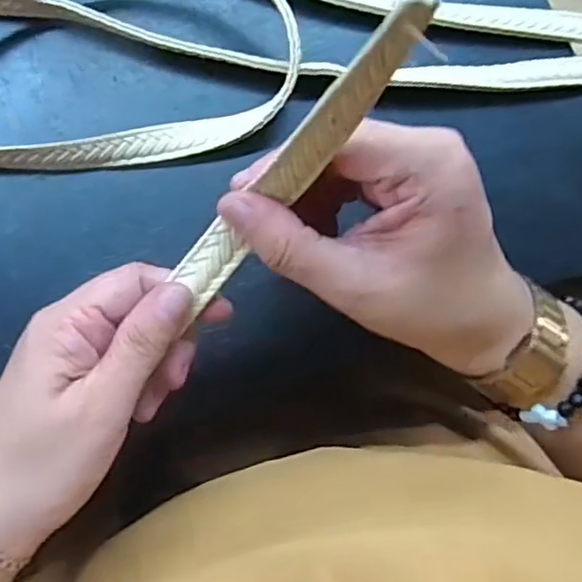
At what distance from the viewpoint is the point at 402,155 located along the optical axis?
222 mm

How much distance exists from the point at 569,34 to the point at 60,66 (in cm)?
28.2

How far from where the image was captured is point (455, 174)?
0.223 meters

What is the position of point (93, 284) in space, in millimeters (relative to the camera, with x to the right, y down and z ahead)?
(-80, -3, 241)

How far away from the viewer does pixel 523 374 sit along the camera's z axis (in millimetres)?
264

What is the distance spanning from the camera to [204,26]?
32.9 centimetres

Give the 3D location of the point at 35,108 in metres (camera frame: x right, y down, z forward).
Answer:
(-0.137, -0.098, 0.305)

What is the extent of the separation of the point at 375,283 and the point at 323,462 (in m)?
0.102

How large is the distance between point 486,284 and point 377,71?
0.096m

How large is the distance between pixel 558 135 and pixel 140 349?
262 millimetres

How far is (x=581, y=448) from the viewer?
0.906ft

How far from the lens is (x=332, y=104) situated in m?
0.196

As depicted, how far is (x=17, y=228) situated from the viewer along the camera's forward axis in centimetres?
29.8

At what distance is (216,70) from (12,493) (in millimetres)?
226

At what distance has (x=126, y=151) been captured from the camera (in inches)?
12.06

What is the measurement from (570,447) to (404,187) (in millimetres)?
129

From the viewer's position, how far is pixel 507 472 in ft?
0.872

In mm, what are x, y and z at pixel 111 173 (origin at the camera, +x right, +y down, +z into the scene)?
(-95, -63, 310)
